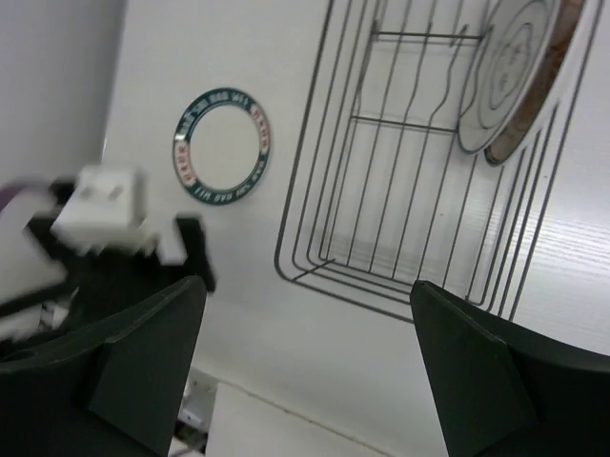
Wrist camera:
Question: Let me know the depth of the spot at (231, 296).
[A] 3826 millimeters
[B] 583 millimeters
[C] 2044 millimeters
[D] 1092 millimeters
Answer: B

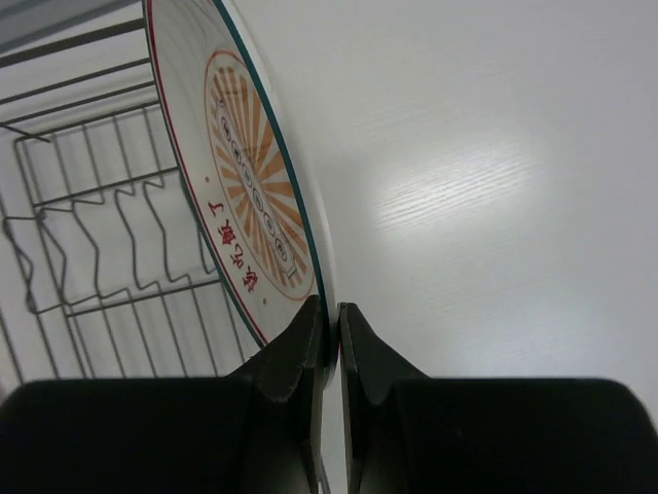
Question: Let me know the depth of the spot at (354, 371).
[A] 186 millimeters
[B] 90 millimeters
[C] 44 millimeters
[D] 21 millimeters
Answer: B

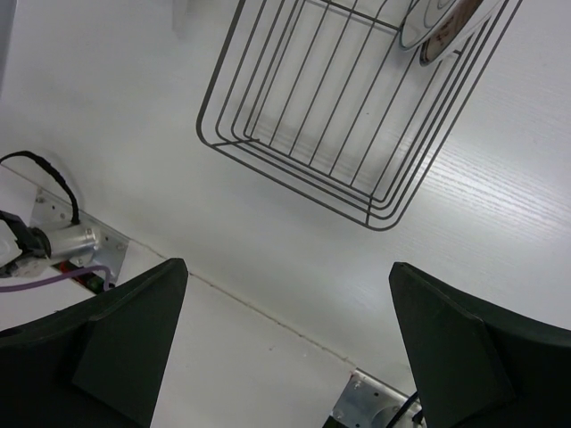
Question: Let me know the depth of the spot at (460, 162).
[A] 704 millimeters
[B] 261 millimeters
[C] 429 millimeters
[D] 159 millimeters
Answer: C

